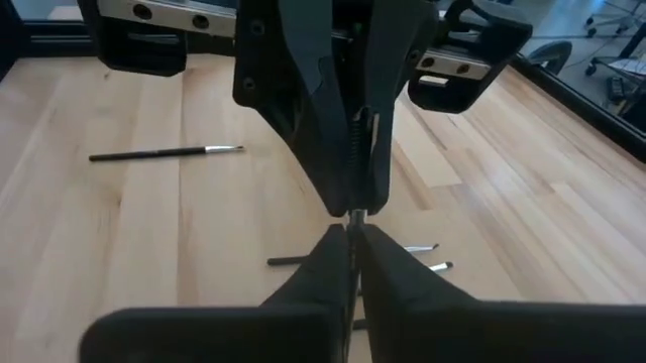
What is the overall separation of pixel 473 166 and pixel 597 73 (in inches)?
124.82

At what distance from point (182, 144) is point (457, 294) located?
321 millimetres

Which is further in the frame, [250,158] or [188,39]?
[250,158]

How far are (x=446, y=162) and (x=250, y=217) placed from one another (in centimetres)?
21.6

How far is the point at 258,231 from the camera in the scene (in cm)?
26.7

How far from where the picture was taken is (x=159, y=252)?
0.245 metres

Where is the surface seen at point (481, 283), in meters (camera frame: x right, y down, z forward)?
(0.126, 0.078, 0.255)

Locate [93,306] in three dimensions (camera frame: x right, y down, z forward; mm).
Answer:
(-149, 80, 213)

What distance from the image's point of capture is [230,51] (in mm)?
145

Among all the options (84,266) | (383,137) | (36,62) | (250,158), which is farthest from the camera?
(36,62)

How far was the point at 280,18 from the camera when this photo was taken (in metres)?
0.107

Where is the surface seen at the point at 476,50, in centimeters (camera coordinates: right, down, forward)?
(7.8, -6.6, 16.2)

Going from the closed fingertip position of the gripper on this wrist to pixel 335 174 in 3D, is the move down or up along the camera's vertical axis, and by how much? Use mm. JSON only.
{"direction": "up", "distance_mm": 21}

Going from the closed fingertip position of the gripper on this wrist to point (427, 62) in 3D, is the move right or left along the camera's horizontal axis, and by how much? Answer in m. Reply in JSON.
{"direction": "right", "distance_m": 0.041}

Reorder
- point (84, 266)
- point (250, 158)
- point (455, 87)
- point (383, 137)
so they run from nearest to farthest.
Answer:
point (383, 137) → point (455, 87) → point (84, 266) → point (250, 158)

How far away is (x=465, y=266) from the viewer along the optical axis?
0.264 m

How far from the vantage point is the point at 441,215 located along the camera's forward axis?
30.0 centimetres

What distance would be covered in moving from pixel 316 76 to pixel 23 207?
0.939 feet

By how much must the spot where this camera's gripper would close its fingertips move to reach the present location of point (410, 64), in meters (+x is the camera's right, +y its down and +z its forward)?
(0.027, -0.069, 0.028)

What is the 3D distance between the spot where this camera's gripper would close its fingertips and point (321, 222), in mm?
172

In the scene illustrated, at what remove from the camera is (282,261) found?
0.816ft

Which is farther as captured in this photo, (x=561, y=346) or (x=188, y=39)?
(x=188, y=39)

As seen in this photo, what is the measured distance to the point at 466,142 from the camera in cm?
38.5

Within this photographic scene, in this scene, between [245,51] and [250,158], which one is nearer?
[245,51]

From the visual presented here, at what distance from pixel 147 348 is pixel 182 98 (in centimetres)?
39.8

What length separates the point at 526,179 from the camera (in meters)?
0.349

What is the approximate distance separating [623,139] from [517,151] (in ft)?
0.506
